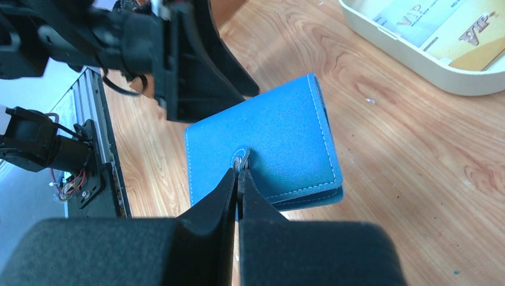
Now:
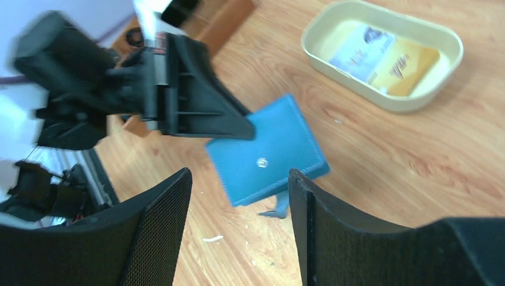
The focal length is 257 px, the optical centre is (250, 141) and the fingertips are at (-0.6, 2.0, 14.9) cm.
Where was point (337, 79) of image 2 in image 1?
[379, 44]
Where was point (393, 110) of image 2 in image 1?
[454, 91]
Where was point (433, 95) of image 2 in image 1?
out of view
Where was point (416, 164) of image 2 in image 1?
[475, 173]
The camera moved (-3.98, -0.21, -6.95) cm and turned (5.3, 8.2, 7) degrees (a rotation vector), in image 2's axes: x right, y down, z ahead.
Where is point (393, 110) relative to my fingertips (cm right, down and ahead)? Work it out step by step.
In image 1: (454, 91)
Lens distortion: small
Without the rotation = (454, 91) rotated by (-5.3, -8.2, -7) degrees = (392, 99)
Disparity in y = 99 - 110 = -11 px
Pixels from centre = 99 - 141 = -42 px
Depth = (focal length × move down - pixels from centre × move ahead) / disparity = (257 × (-0.21) - (-42) × (-6.95)) / (-11) = (-53.97 - 291.9) / (-11) = -345.87 / (-11) = 31.4 cm
Right of the camera ≈ 17.6 cm
Down from the camera ≈ -3.8 cm
Offset = (right, down, depth) - fingertips = (17.6, -3.8, 31.4) - (-0.6, 2.0, 14.9) = (18.2, -5.8, 16.5) cm
Would closing now pinch that exact spot? no
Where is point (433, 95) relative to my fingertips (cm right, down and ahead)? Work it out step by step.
In image 1: out of view, so can't triangulate
Depth by eye ≈ 29.1 cm
Right of the camera ≈ 21.1 cm
Down from the camera ≈ -5.3 cm
Offset = (right, down, depth) - fingertips = (21.1, -5.3, 29.1) - (-0.6, 2.0, 14.9) = (21.7, -7.3, 14.2) cm
Would closing now pinch that exact spot? no
